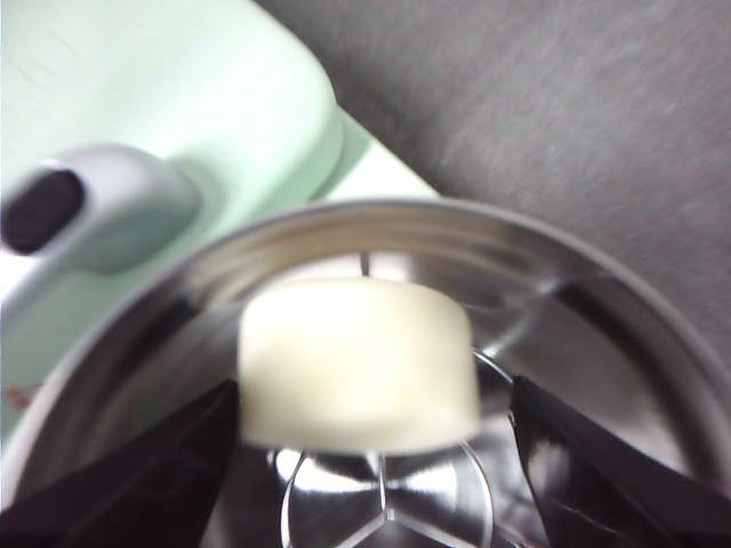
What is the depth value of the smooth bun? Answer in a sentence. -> I'd say 11 cm.
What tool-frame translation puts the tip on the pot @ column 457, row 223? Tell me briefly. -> Approximately 2 cm right, 4 cm up and 0 cm forward.
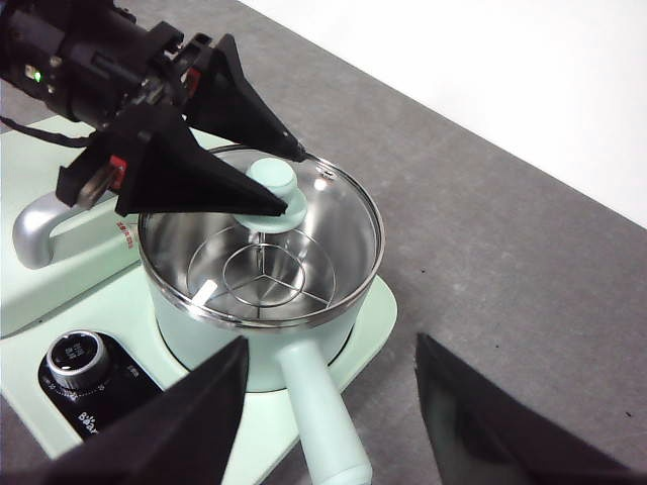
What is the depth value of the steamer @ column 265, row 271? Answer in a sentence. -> I'd say 34 cm.
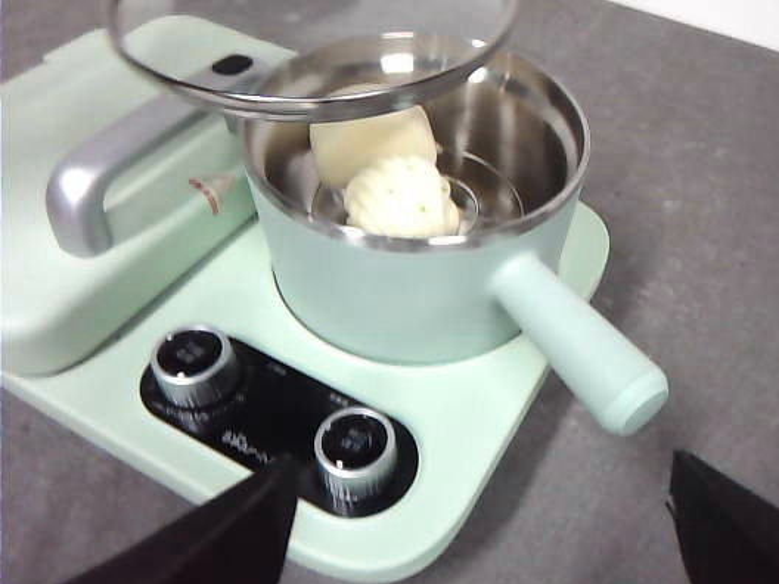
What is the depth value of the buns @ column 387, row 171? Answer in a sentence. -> I'd say 31 cm.
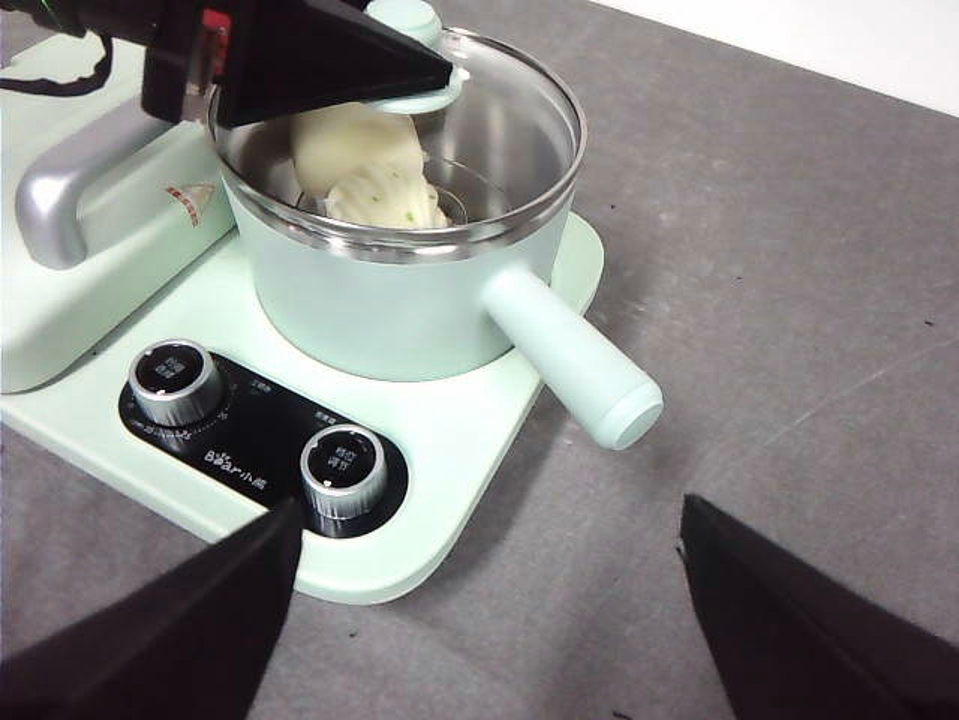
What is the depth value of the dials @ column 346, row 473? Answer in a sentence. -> I'd say 26 cm.
